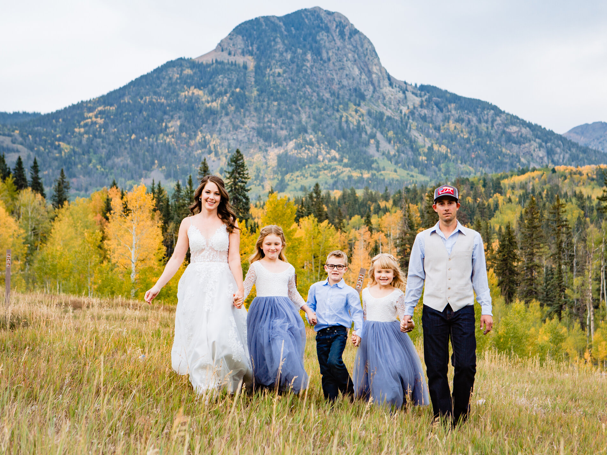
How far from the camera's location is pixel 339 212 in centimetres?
7397

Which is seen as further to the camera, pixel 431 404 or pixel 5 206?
pixel 5 206

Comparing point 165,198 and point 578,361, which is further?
point 165,198

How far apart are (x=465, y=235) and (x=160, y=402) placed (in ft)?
10.9

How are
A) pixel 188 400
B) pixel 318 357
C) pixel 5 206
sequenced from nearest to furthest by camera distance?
pixel 188 400 → pixel 318 357 → pixel 5 206

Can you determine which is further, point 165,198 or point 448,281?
point 165,198

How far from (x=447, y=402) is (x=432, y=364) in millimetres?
419

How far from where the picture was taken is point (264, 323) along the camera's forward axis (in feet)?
15.8

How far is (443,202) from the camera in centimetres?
445

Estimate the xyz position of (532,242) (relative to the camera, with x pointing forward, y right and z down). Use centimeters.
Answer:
(5348, 3025, 205)

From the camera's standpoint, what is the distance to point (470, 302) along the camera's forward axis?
4.29m

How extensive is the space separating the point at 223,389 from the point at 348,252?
74468 millimetres

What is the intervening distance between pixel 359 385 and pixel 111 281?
22.0 meters

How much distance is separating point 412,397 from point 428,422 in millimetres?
1084

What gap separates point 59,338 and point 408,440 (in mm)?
5305

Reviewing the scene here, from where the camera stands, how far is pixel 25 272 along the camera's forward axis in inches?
1648

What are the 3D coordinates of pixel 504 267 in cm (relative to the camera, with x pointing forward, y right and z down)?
(5104, 2515, 503)

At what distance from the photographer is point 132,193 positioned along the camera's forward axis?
3393 cm

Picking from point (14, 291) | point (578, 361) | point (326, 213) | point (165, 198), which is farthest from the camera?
point (326, 213)

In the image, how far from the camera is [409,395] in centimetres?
453

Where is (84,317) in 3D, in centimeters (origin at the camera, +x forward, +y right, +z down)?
(1029, -505, 210)

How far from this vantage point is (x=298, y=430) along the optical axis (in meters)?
3.20

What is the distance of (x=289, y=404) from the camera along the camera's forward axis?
373 centimetres
